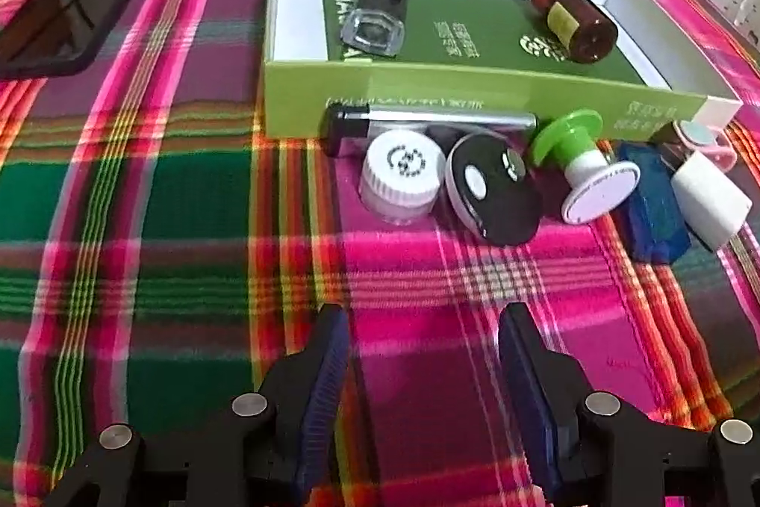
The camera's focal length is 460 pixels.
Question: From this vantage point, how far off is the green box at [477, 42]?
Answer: Around 230mm

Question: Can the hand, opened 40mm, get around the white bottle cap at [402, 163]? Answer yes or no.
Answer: Yes

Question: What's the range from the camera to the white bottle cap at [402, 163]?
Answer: Around 145mm

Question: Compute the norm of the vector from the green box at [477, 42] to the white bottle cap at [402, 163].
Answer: Around 115mm

